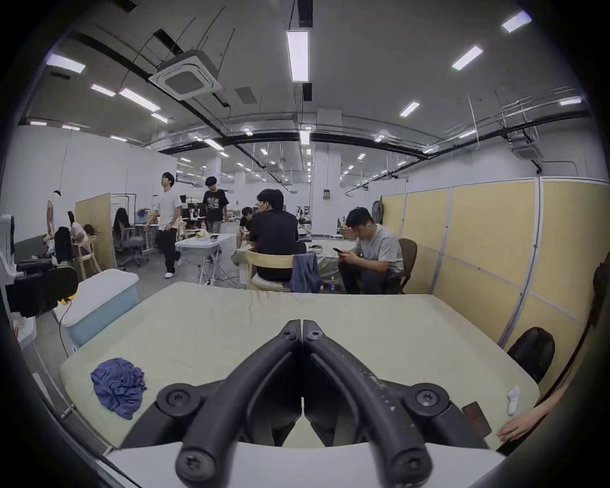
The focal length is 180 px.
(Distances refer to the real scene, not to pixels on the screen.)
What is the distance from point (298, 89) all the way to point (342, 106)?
77.27 inches

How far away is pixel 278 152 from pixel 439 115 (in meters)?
7.039

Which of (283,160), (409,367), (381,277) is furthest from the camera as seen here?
(283,160)

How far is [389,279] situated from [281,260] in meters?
0.908

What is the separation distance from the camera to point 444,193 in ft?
4.698

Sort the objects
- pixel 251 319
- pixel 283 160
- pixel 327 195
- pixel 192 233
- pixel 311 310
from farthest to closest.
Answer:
pixel 283 160 > pixel 327 195 > pixel 192 233 > pixel 311 310 > pixel 251 319

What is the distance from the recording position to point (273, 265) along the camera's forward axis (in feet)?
4.036

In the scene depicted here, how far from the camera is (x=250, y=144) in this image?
7.010 meters

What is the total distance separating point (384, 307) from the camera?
3.278 ft

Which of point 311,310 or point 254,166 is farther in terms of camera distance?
point 254,166

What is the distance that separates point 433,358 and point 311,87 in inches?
270.80

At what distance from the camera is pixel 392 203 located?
2.717 m

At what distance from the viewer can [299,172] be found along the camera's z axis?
752.0 centimetres

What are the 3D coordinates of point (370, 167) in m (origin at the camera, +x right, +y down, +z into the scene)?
(3.136, -3.695, 7.759)

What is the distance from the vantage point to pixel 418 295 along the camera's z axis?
113.4cm

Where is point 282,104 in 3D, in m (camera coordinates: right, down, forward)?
(-0.866, -5.277, 5.427)

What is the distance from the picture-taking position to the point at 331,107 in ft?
18.817

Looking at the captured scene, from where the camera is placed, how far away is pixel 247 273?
7.611 feet

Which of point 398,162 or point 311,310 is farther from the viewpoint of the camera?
point 398,162

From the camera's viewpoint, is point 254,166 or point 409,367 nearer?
point 409,367

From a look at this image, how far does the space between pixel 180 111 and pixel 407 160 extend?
10178 millimetres

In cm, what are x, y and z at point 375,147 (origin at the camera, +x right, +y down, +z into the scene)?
(259.5, -358.1, 574.9)

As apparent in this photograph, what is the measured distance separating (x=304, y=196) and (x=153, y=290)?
263.77 inches
